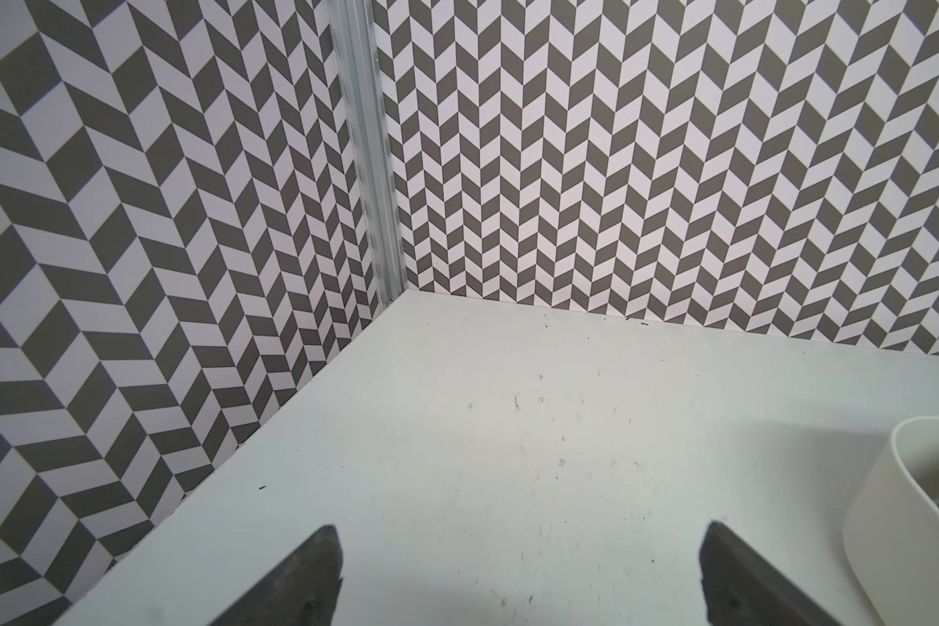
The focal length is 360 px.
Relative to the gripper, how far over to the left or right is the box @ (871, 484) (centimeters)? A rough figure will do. Right: 21 cm.
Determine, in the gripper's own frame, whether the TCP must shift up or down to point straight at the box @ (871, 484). Down.
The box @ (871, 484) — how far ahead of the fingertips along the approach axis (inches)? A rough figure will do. Roughly 3 in.
